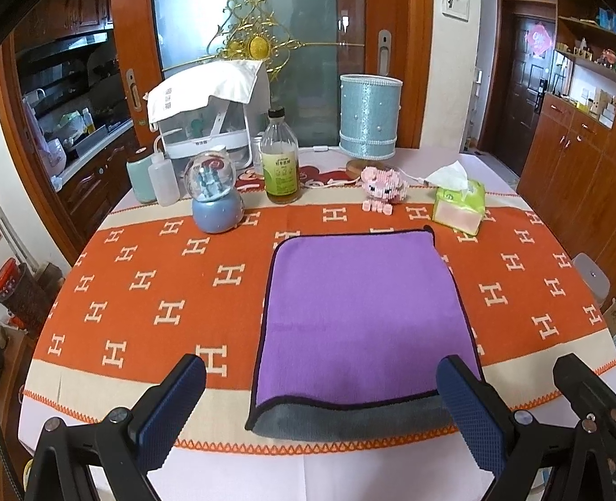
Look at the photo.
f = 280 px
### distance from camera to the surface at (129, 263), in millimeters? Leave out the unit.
474

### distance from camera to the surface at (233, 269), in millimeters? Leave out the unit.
446

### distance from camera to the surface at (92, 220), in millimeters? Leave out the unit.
1262

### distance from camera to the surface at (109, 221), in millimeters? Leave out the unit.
604

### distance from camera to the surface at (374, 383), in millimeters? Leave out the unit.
292

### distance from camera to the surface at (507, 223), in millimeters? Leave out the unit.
515

